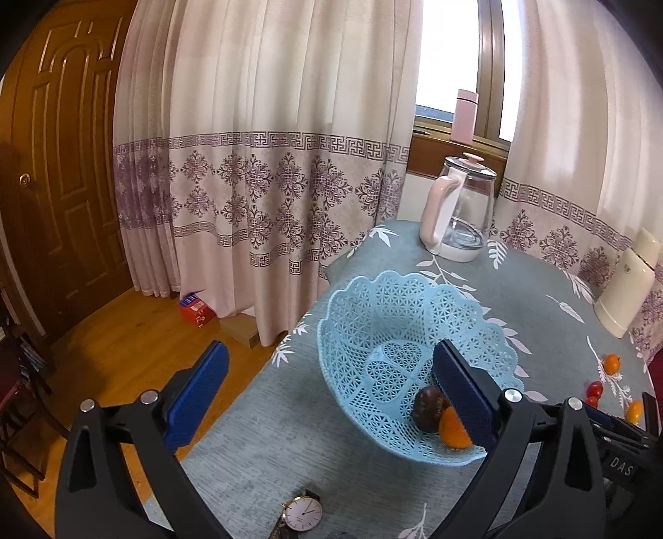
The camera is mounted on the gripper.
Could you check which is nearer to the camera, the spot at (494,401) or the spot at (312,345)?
the spot at (494,401)

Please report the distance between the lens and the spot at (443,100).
62.7 centimetres

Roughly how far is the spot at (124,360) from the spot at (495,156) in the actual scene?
166.2 centimetres

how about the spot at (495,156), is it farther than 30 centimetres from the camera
yes

